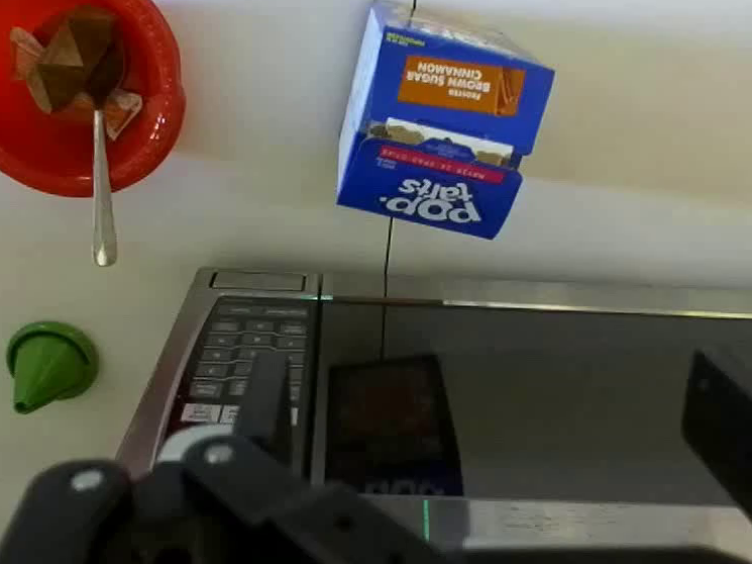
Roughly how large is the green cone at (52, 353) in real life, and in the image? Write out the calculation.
Physical size ≈ 6.2 cm
Endpoints: (49, 321), (57, 400)
Size in the image = √((57 - 49)² + (400 - 321)²) = 79 px
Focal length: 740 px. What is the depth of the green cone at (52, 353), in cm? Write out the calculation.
Depth = focal length × physical size / size in the image = 740 × 6.2 / 79 = 58.1 cm
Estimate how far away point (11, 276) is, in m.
0.569
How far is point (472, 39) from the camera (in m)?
0.396
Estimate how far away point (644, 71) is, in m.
0.506
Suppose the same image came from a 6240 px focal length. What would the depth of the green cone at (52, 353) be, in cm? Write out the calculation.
Depth = focal length × physical size / size in the image = 6240 × 6.2 / 79 = 489.7 cm
